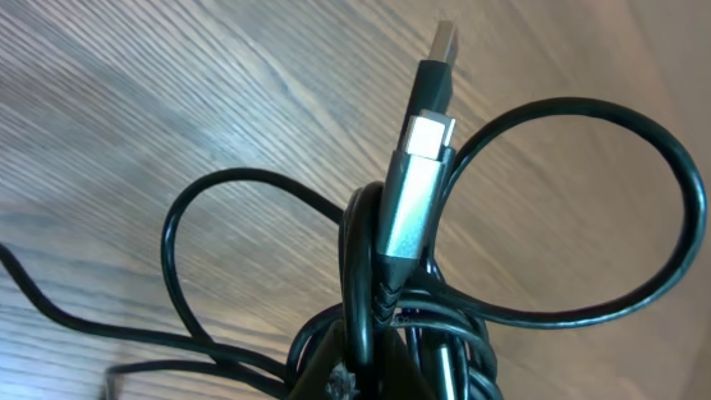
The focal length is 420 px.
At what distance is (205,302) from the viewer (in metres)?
0.295

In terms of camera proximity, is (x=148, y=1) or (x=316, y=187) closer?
(x=148, y=1)

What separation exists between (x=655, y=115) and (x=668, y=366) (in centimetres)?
44.3

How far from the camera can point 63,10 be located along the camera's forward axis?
0.775 ft

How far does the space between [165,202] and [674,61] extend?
64.3cm

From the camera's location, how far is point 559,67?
17.76 inches

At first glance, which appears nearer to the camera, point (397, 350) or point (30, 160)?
point (397, 350)

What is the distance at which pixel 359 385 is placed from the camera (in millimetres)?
78

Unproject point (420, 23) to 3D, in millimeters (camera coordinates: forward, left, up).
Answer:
(354, -56, 152)

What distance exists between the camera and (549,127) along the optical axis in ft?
1.492

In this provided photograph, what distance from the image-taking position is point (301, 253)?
326 mm

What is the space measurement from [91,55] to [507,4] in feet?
1.172

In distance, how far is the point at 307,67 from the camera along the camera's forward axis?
0.310 metres

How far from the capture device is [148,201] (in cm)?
27.0

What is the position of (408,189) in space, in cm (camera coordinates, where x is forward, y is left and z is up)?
(8.5, -1.1, 0.2)

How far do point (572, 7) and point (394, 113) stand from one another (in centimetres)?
26.9

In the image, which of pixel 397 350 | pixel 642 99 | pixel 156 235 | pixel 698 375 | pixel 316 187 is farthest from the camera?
pixel 698 375

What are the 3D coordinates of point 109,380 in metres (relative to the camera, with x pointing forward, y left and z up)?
(0.272, 0.158, -0.116)

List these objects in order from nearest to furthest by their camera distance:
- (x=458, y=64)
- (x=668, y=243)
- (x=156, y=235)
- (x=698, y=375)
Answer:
(x=156, y=235)
(x=458, y=64)
(x=668, y=243)
(x=698, y=375)

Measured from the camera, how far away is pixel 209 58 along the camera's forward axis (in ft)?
0.905

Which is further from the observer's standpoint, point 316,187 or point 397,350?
point 316,187

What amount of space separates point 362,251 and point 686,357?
921 millimetres

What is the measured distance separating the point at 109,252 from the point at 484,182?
326mm
